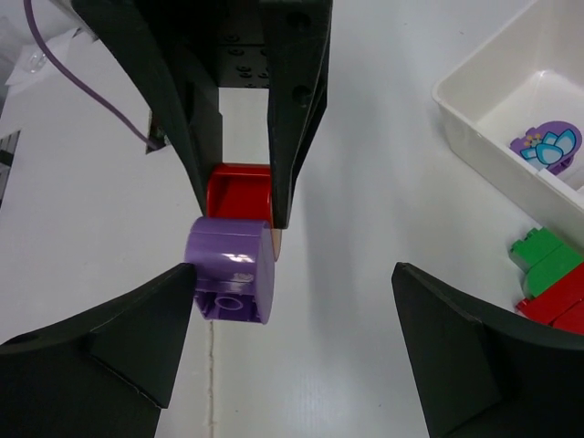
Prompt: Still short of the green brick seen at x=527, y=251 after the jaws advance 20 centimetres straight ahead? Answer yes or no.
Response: no

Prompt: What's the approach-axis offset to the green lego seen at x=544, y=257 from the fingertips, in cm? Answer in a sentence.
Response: The forward offset of the green lego seen at x=544, y=257 from the gripper's fingertips along the approach axis is 9 centimetres.

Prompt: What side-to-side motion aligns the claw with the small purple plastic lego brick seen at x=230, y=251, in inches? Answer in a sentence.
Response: The off-center distance of the small purple plastic lego brick seen at x=230, y=251 from the gripper centerline is 1 inch to the left.

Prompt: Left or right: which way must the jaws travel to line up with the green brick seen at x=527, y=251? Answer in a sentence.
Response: In the photo, the green brick seen at x=527, y=251 is found to the right of the gripper.

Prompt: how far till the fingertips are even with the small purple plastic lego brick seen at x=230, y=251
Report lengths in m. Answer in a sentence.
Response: In the gripper's forward direction, the gap from the tips to the small purple plastic lego brick seen at x=230, y=251 measures 0.01 metres.

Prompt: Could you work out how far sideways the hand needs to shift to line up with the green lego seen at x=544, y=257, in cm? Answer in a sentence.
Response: The left-right offset of the green lego seen at x=544, y=257 with respect to the end effector is 21 centimetres to the right.

